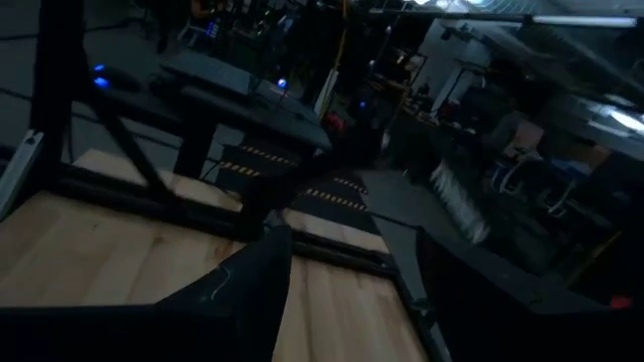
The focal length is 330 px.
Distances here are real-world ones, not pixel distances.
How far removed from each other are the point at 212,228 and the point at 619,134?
5505 mm

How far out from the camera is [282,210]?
0.768 meters

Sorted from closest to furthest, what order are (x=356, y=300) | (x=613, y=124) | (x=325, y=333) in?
1. (x=325, y=333)
2. (x=356, y=300)
3. (x=613, y=124)

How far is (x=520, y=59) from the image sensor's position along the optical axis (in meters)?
4.622

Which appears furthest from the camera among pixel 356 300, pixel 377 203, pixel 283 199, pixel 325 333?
pixel 377 203

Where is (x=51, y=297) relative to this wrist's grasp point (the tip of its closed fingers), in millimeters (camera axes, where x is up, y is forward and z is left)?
(-128, 304, 359)

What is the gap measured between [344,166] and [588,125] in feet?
17.595

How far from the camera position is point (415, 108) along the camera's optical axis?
508.0cm

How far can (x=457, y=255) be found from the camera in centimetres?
8.2

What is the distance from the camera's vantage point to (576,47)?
430.2cm

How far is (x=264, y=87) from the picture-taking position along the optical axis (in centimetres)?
120.5

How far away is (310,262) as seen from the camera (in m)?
0.712

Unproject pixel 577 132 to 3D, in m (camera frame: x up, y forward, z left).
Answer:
(0.696, 4.477, -3.480)

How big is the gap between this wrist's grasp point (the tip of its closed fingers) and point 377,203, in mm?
3555

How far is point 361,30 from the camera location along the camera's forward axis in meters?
4.937

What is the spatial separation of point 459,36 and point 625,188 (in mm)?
3187

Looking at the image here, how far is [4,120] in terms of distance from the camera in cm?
204.6

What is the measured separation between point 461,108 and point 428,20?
4.504 feet

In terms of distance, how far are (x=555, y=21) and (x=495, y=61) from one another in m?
1.494

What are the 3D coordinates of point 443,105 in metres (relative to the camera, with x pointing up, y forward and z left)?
(1.188, 5.009, -1.813)

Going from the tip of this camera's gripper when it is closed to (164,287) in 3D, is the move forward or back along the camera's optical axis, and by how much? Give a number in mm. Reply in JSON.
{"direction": "forward", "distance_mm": 389}

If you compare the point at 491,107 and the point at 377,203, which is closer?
the point at 377,203

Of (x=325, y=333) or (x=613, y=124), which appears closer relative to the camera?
(x=325, y=333)

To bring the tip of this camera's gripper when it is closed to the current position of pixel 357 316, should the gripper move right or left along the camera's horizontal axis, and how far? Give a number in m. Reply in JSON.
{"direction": "right", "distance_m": 0.053}

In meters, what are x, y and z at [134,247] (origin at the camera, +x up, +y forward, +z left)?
(-0.108, 0.537, 0.315)

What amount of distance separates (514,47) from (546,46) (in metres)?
0.388

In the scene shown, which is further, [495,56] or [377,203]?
[495,56]
